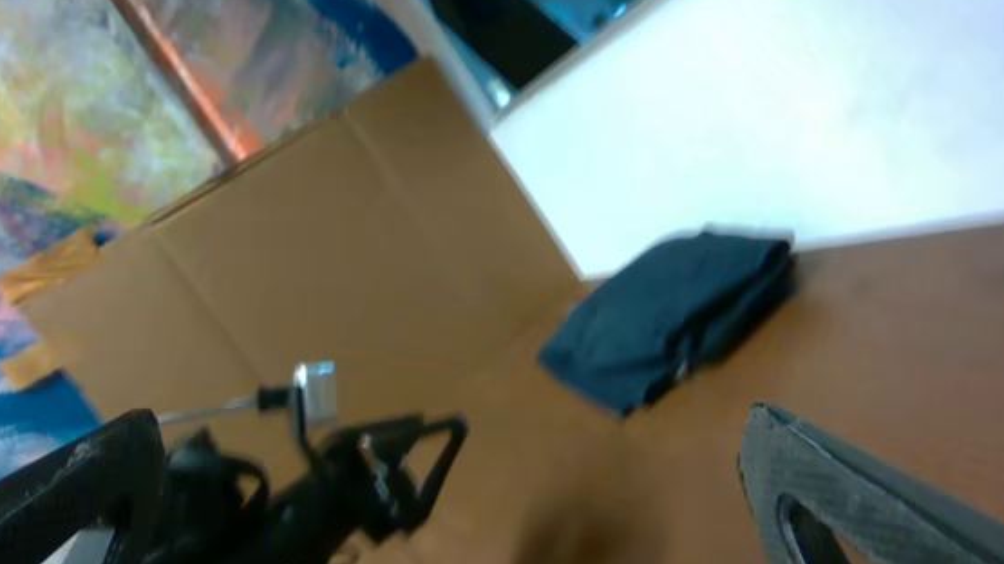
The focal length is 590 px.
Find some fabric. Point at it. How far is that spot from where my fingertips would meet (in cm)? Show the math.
Where the fingertips would meet: at (445, 455), depth ≈ 9.5 cm
Fabric: at (672, 313), depth ≈ 67.5 cm
Ahead = object depth − fingertip depth = 67.5 − 9.5 = 58.0 cm
Right of the fingertips ≈ 26.0 cm
Down from the fingertips ≈ 5.0 cm
Straight-line distance = √(ahead² + right² + down²) = √(58.0² + 26.0² + 5.0²) = 63.8 cm
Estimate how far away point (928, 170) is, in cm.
56.9
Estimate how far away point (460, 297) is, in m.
1.132
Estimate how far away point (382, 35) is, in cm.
120.1
